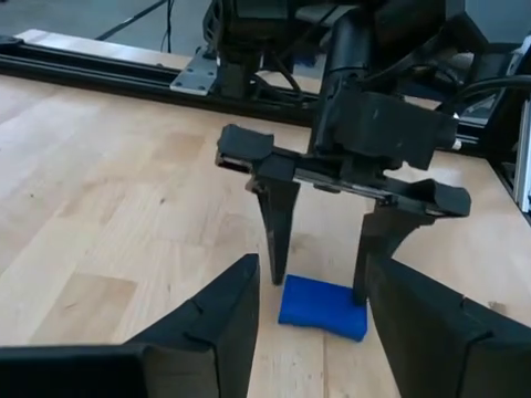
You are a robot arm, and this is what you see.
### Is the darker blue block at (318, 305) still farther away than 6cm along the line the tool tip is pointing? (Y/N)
Y

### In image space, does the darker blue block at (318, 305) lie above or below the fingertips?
below

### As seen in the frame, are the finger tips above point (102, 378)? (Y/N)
Y

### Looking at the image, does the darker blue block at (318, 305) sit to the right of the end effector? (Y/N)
Y

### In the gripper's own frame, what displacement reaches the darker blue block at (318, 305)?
right: 1.8cm, down: 10.1cm, forward: 11.9cm

